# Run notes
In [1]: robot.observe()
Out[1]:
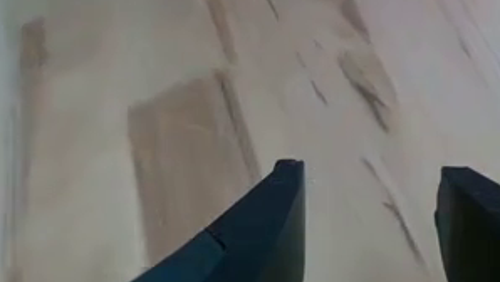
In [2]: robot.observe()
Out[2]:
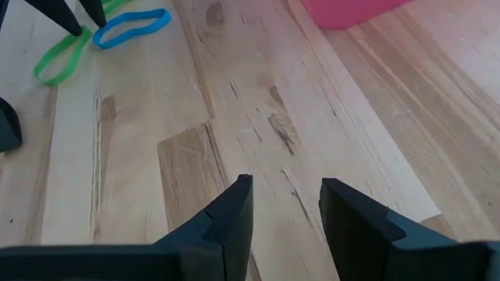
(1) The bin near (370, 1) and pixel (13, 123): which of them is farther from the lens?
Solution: Pixel (13, 123)
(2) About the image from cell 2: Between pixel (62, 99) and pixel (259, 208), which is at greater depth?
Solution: Pixel (62, 99)
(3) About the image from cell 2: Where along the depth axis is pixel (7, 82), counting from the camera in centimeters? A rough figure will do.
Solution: 28 cm
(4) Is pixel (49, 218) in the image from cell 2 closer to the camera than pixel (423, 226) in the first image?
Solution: Nope
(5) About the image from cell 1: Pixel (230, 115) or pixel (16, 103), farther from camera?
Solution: Pixel (16, 103)
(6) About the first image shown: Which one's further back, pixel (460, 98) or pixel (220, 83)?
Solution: Pixel (220, 83)
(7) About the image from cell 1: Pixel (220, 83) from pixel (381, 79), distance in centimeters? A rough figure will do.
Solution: 6 cm
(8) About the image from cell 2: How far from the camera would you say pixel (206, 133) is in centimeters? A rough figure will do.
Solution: 18 cm
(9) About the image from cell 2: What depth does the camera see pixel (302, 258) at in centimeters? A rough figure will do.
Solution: 13 cm
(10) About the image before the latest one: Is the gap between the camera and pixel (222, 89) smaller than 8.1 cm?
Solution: Nope
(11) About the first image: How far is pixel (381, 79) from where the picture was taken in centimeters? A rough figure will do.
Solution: 16 cm
